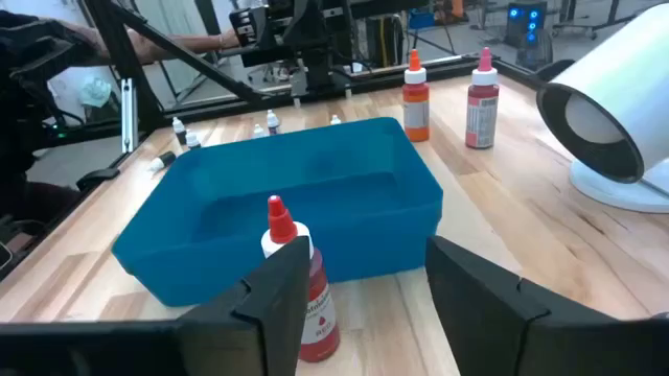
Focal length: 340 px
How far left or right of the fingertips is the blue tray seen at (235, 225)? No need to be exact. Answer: left by 12 cm
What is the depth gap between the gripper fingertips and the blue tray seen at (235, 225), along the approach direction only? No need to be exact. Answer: approx. 24 cm
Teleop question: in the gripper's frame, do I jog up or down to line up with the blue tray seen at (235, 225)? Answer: down
